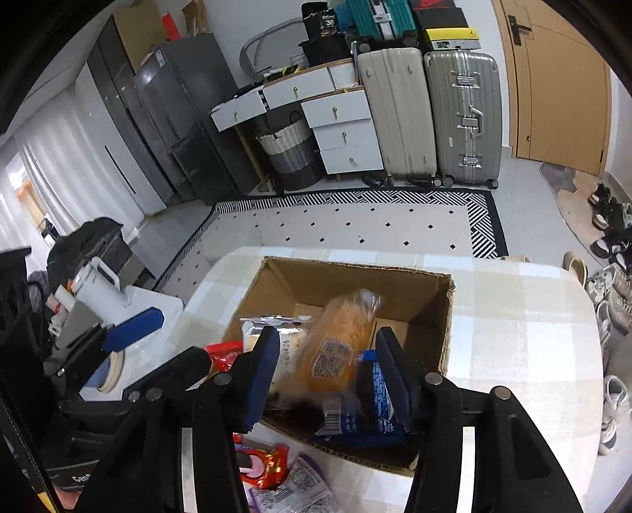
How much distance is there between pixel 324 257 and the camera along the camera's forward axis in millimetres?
414

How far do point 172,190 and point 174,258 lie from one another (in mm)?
1119

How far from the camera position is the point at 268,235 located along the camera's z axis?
4.830 feet

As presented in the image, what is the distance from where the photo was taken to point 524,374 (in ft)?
0.647

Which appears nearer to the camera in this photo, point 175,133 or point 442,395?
point 442,395

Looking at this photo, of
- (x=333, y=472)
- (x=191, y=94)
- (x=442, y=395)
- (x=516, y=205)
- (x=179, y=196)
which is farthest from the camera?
(x=179, y=196)

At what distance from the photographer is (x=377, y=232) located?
118.7 cm

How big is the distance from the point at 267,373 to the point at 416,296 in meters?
0.188

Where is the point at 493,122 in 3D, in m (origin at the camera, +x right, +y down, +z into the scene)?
(0.835, -0.764, 0.828)

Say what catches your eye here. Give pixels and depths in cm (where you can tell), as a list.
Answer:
- orange clear-wrapped pack [340, 336]
- brown cardboard box [415, 292]: 23.4 cm

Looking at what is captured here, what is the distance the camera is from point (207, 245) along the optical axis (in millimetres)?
1657

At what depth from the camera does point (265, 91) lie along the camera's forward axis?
1144mm

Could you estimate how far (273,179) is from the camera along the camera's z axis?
185.8cm

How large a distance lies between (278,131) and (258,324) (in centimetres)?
154.7

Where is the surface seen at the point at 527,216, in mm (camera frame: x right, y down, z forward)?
(1053, -306, 928)

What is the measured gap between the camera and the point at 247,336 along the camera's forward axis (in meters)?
0.222

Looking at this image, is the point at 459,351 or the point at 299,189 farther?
the point at 299,189

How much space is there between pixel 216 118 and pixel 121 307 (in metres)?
1.437
